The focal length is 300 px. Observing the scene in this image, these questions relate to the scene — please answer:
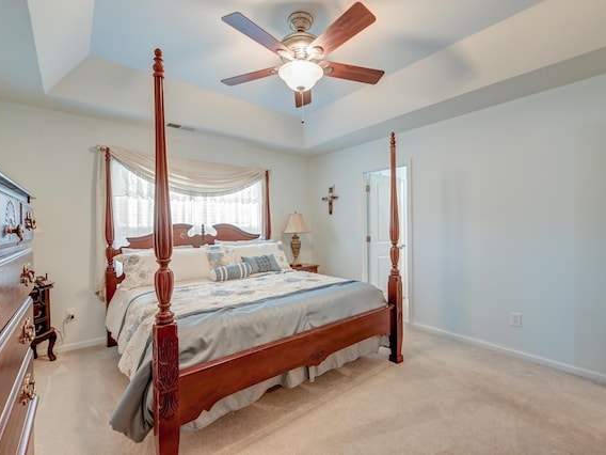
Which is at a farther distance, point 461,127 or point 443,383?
point 461,127

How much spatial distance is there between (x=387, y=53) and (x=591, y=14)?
1348 millimetres

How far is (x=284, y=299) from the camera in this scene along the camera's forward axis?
2255mm

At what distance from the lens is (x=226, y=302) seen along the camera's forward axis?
2199 millimetres

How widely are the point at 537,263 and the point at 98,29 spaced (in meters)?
4.14

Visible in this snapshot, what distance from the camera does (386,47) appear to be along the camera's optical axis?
8.56ft

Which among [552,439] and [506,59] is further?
[506,59]

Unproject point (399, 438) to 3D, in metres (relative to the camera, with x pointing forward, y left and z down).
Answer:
(1.80, -0.57, 1.24)

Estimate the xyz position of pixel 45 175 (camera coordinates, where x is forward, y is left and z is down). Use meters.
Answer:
(2.97, 2.53, -0.51)

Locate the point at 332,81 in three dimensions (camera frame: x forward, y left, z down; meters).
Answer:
(3.27, -0.31, -1.56)

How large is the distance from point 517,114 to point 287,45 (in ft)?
7.29

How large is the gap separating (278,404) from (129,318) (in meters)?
1.27

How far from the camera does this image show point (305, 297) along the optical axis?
2322 mm

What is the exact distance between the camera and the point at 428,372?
2.57 meters

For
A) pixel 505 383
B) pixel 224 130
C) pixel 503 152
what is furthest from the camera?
pixel 224 130

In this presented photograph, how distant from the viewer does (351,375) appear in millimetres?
2522

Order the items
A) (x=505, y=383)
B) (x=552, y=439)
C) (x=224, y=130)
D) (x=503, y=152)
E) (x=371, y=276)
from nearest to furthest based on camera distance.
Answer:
1. (x=552, y=439)
2. (x=505, y=383)
3. (x=503, y=152)
4. (x=224, y=130)
5. (x=371, y=276)

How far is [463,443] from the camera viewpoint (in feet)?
5.77

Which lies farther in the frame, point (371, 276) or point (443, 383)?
point (371, 276)

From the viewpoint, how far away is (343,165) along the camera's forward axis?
4.59 meters

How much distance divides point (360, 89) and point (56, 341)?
4.08 m

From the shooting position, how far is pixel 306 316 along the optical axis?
2.19 m

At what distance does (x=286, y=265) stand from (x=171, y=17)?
2.62 meters
